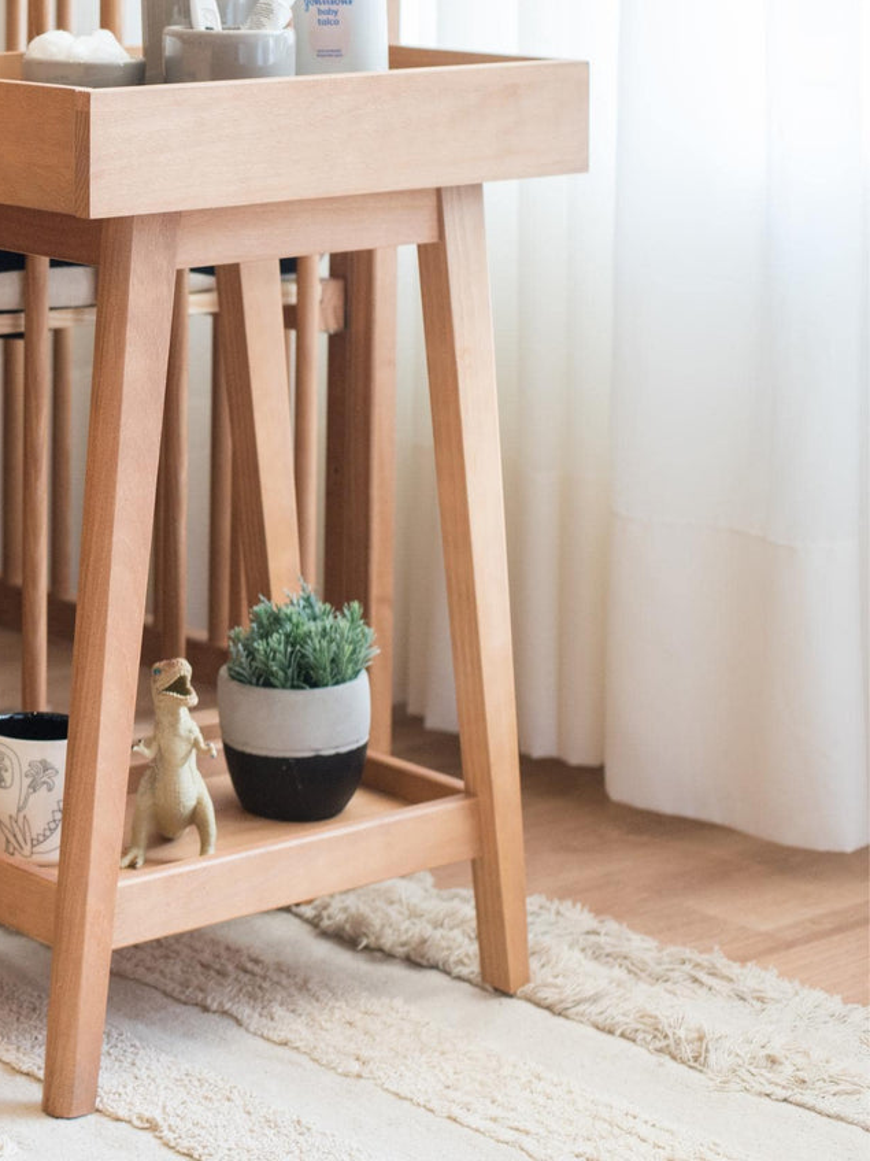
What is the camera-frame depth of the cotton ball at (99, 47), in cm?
393.6
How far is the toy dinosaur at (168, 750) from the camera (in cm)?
391.6
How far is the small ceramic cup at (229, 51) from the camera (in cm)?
387.4
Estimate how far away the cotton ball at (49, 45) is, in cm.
393.5
